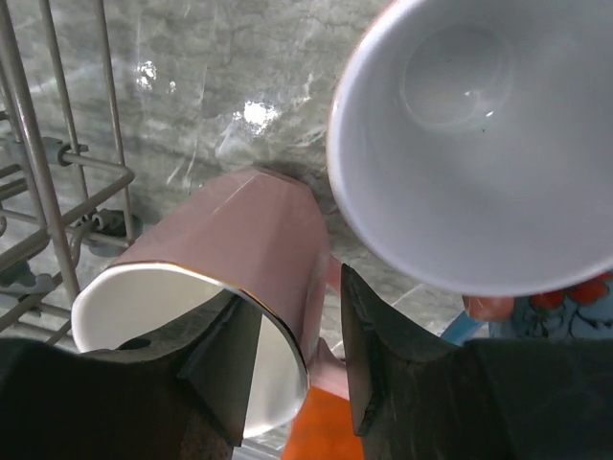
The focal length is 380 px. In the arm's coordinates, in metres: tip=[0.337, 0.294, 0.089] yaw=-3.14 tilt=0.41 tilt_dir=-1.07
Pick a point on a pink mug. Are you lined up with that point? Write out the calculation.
Pink mug: at (247, 237)
Spot straight below the gripper: (300, 274)
Error right in the image ≈ -0.019 m
Error up in the image ≈ 0.016 m
Image right, in the arm's axes = (cos(yaw), sin(yaw)) = (cos(-3.14), sin(-3.14)) = (-1.000, -0.002)
Image up, in the arm's axes = (-sin(yaw), cos(yaw)) = (0.002, -1.000)
Move = error right × image right + error up × image up = -0.019 × (-1.000, -0.002) + 0.016 × (0.002, -1.000) = (0.019, -0.016) m
Goal = tip + move = (0.337, 0.294) + (0.019, -0.016) = (0.356, 0.278) m
Distance to move = √(0.019² + (-0.016)²) = 0.025 m
Lined up (within 0.02 m)? 0.025 ≥ 0.02, so no
